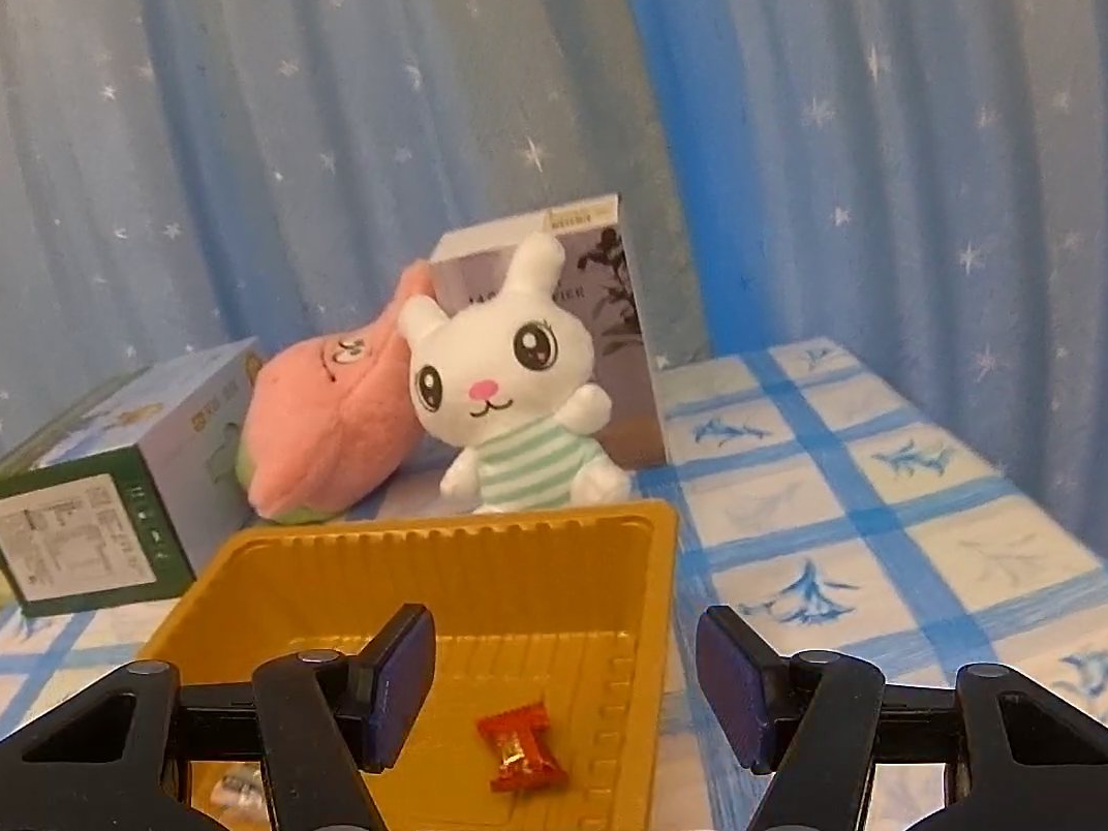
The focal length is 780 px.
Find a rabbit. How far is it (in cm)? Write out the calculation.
Pixel: (501, 377)
Opposite edges: (416, 416), (594, 362)
Apparent size = √((594 − 416)² + (416 − 362)²) = 186 px
Actual size ≈ 11.9 cm
Depth = focal length × actual size ÷ apparent size = 780 × 11.9 ÷ 186 = 49.9 cm
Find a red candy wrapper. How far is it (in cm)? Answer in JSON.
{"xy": [529, 764], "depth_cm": 31.5}
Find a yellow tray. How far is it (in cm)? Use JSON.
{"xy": [553, 606], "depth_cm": 40.2}
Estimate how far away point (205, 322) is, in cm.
84.5
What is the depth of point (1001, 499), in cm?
41.7
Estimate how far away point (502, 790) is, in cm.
31.5
